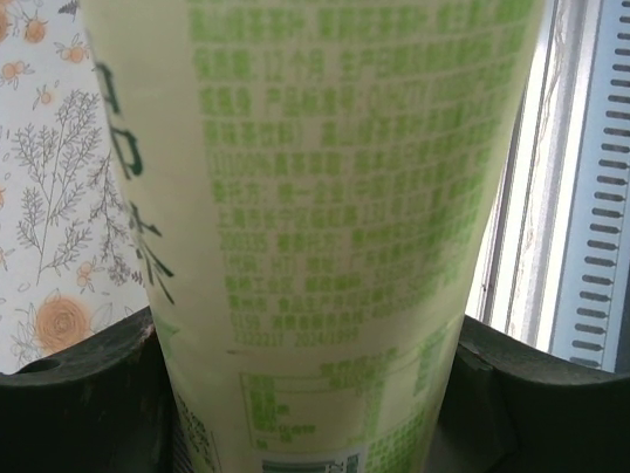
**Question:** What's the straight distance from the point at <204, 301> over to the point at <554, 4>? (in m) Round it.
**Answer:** 0.36

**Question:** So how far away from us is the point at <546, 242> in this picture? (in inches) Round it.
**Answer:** 12

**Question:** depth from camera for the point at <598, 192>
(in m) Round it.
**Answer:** 0.31

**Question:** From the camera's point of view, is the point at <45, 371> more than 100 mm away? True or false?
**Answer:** false

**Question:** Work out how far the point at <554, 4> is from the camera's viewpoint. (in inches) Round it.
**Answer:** 13

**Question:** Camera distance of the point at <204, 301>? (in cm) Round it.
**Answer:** 6

